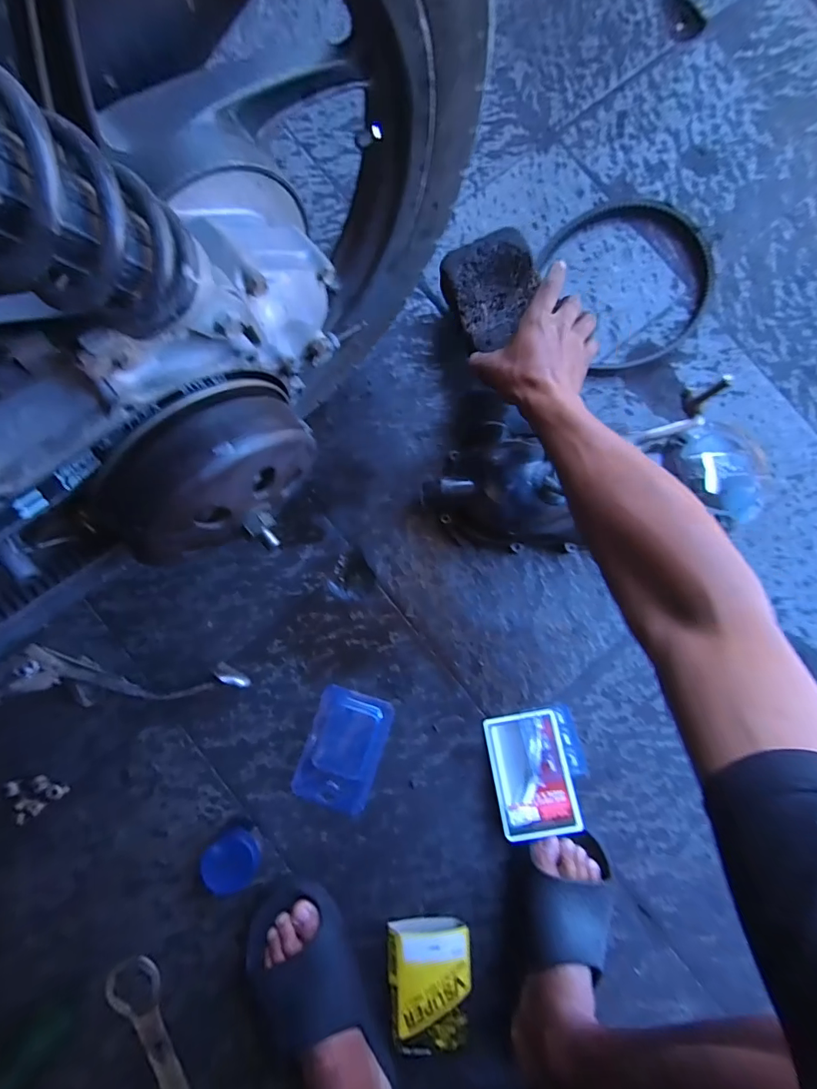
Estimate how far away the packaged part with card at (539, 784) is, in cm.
54.2
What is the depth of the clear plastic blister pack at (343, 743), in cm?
54.3
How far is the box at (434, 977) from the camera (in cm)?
51.4
